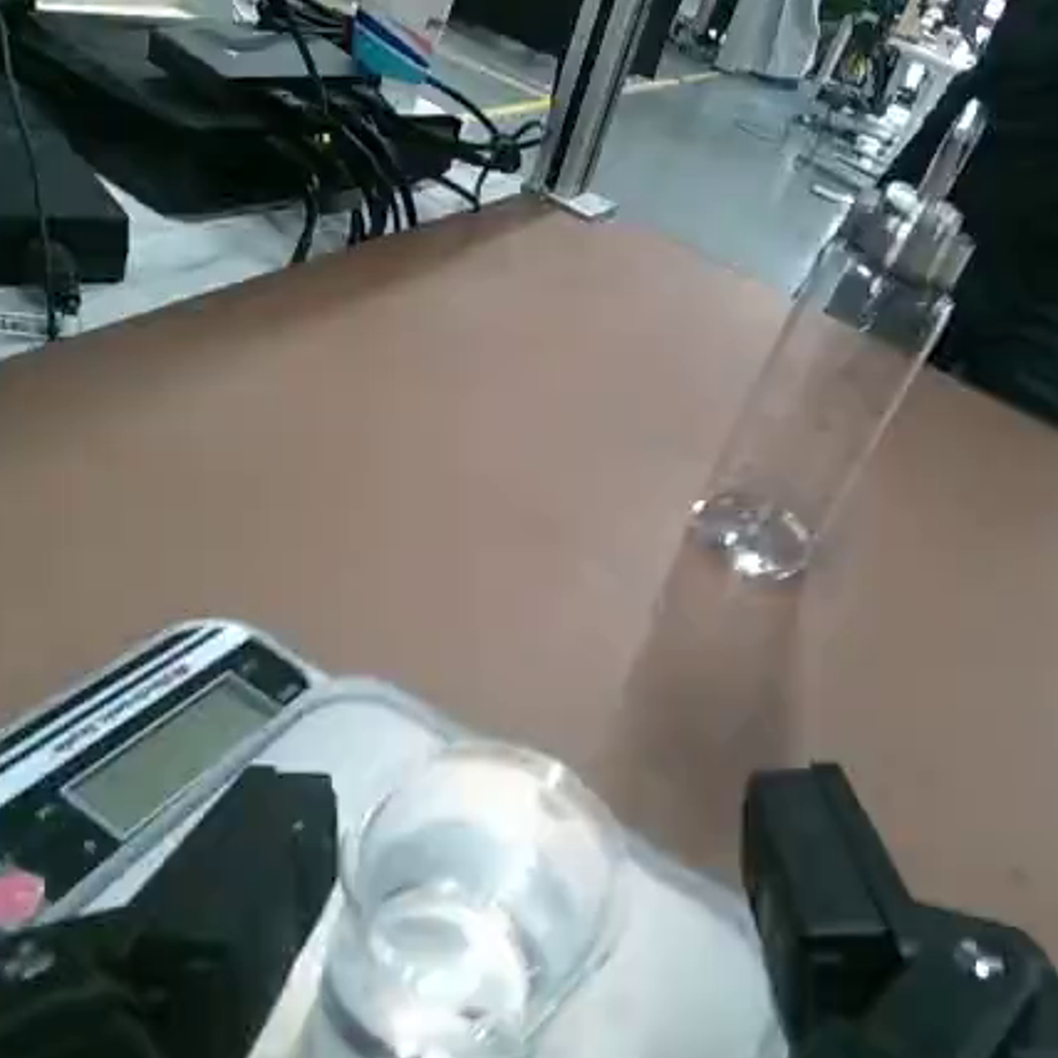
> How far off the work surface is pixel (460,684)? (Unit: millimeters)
Its height is 0 mm.
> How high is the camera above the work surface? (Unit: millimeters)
It's 238 mm up.
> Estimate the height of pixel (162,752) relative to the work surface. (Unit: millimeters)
It's 17 mm up.
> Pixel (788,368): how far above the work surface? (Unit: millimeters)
It's 93 mm up.
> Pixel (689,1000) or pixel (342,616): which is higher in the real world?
It's pixel (689,1000).
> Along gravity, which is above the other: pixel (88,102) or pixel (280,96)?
Pixel (280,96) is higher.
